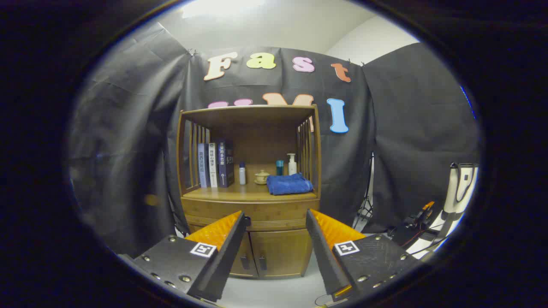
From the camera, how far is the wooden cabinet at pixel (250, 239)? Use m.

0.462 metres

Point (265, 259) is how far from the camera? Use m.

0.470 metres

I'd like to know which is nearer the camera: point (296, 75) or point (164, 193).

Point (164, 193)

